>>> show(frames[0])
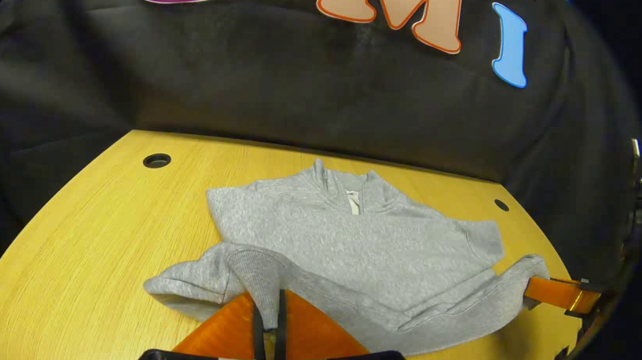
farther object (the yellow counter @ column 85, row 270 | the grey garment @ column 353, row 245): grey garment
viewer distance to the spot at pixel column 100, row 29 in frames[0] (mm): 269
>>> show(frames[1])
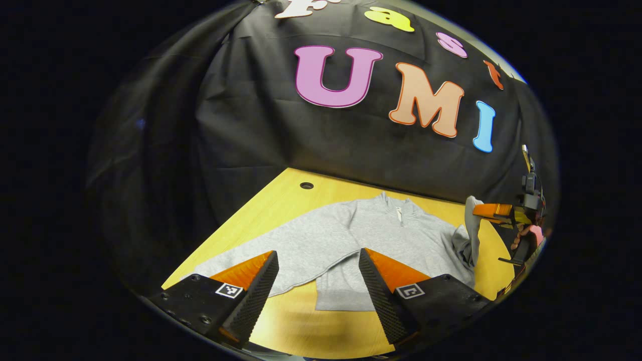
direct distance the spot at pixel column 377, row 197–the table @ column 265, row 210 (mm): 393
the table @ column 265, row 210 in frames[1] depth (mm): 465
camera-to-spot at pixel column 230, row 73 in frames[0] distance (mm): 411
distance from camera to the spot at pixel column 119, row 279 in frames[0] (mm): 179
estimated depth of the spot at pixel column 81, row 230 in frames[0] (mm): 205
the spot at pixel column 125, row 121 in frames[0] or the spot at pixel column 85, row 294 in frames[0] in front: spot at pixel column 85, row 294 in frames[0]
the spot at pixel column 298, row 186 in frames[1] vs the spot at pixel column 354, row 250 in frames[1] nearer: spot at pixel column 354, row 250 in frames[1]
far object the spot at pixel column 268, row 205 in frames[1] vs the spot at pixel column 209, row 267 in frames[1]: spot at pixel column 268, row 205 in frames[1]
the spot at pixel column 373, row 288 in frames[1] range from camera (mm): 89
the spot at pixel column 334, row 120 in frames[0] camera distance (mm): 497
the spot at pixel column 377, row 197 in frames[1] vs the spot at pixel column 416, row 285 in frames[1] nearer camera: spot at pixel column 416, row 285 in frames[1]
